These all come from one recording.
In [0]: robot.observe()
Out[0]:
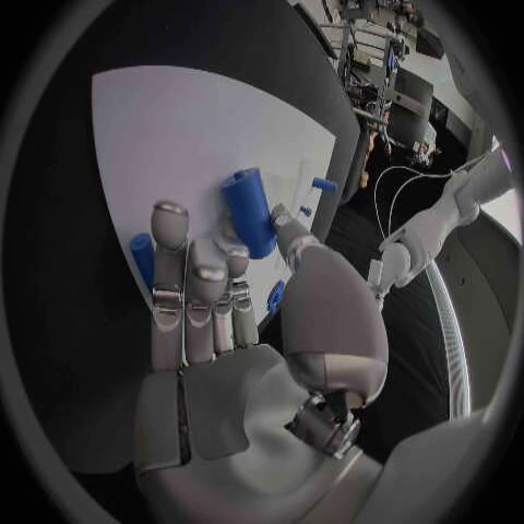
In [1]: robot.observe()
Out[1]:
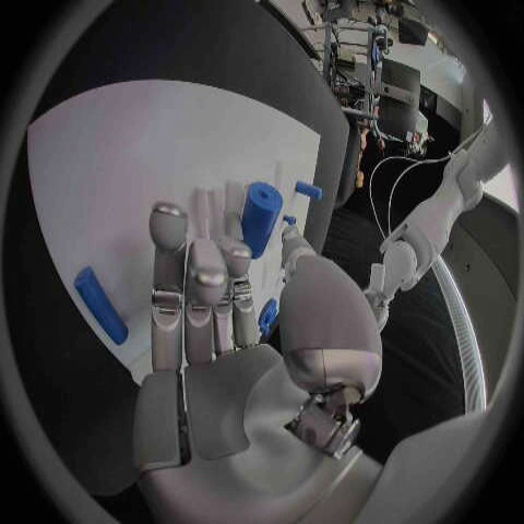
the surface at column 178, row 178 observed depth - 3.5 in
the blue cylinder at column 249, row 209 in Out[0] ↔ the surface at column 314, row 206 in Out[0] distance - 10.9 in
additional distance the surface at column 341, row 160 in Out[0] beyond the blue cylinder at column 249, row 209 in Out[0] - 10.2 in
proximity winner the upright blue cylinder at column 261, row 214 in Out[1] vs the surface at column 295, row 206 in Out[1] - the upright blue cylinder at column 261, row 214 in Out[1]
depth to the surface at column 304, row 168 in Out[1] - 9.1 in
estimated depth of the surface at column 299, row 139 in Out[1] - 7.4 in
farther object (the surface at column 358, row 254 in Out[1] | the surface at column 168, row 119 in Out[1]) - the surface at column 358, row 254 in Out[1]
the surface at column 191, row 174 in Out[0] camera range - 3.6 in
